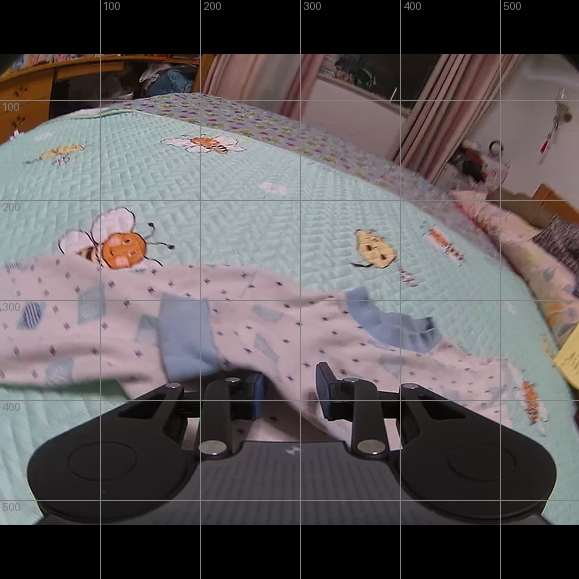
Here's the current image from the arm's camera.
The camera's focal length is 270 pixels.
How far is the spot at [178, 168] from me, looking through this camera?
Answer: about 35.5 cm
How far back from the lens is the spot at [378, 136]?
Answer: about 187.1 cm
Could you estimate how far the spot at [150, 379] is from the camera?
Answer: about 13.3 cm
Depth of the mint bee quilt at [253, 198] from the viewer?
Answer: about 35.8 cm
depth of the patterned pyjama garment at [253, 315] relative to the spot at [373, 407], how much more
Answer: about 12.4 cm
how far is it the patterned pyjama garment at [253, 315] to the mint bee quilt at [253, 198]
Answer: about 22.2 cm
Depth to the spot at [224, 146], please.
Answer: about 48.4 cm
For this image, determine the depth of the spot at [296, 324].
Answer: about 21.3 cm
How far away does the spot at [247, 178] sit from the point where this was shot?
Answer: about 40.4 cm
